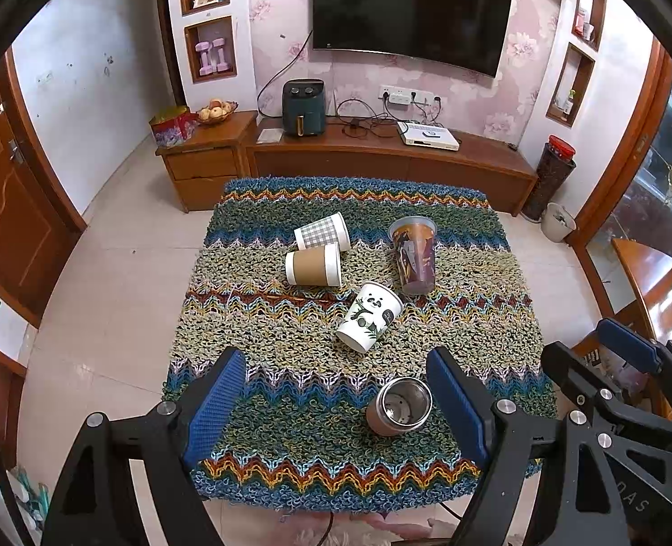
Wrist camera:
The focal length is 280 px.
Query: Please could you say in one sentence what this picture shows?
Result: The picture shows a living room where black gripper arms with blue pads are near a group of cups on a colourful cloth, with a TV stand behind.
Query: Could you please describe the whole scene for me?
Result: Several cups, including ones with checked and panda designs, lie or stand on a colourful zigzag-patterned cloth in a living room. Behind it is a long wooden TV stand with a dark appliance and a white device on it, below a wall-mounted television. Black gripper arms with blue pads reach in from the bottom and right.
Query: What's the depth to the tall dark printed cup seen at (413, 255)? No need to be exact.
Result: 42 cm
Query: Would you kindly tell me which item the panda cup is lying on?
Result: The panda cup is lying on the multicoloured patterned cloth.
Query: Please tell me the depth of the brown-sleeved cup seen at (313, 267) as seen from the camera. No need to be exact.
Result: 41 cm
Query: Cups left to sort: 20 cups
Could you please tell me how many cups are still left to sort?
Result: 20 cups
